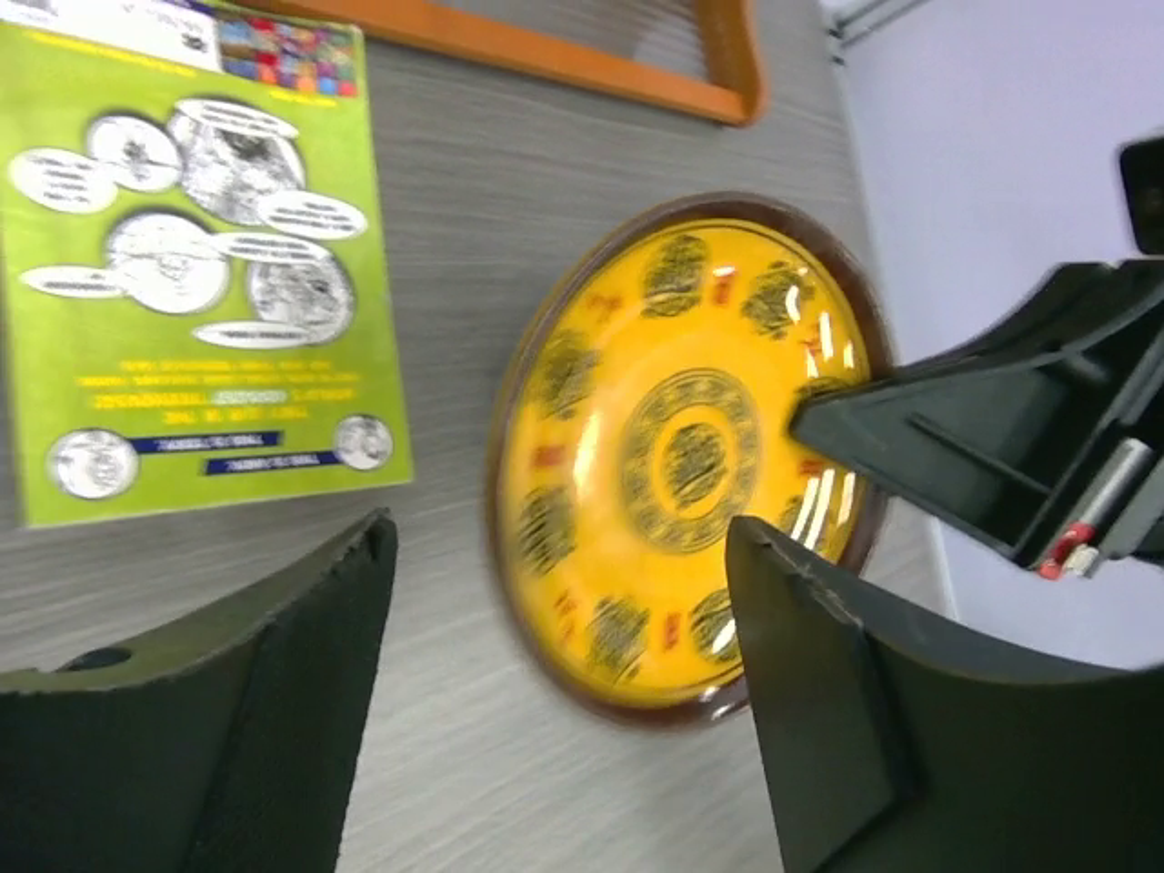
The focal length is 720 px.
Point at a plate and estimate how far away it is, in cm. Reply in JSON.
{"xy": [664, 364], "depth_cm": 20.3}
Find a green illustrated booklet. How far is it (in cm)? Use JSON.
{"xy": [200, 341], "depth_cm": 25.1}
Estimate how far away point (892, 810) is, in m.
0.075
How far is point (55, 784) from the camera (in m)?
0.053
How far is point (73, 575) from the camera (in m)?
0.237
